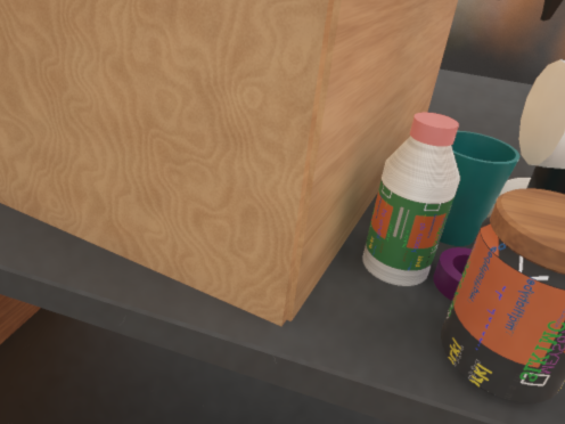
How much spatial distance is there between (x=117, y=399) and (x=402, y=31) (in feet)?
3.50

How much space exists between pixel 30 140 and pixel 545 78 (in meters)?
0.42

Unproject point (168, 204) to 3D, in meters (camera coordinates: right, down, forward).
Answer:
(-0.076, -0.005, 0.307)

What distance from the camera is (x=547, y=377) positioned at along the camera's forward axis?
0.26m

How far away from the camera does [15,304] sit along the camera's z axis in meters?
1.22

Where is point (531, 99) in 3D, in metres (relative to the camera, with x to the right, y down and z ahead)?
(0.225, -0.102, 0.416)

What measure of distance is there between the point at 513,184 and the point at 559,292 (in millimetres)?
252

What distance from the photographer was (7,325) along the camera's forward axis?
1208 mm

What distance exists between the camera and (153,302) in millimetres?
316

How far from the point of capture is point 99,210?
0.34 metres

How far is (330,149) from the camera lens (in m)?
0.27

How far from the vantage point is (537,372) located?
258 mm

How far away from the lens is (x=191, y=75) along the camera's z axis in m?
0.25

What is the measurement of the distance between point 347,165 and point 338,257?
9.1 cm
